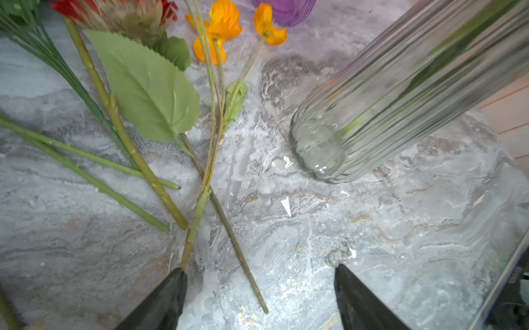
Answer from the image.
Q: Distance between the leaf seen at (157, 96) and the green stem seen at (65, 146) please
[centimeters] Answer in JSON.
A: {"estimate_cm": 8.2}
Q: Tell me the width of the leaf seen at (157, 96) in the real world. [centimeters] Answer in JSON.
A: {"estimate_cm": 5.5}
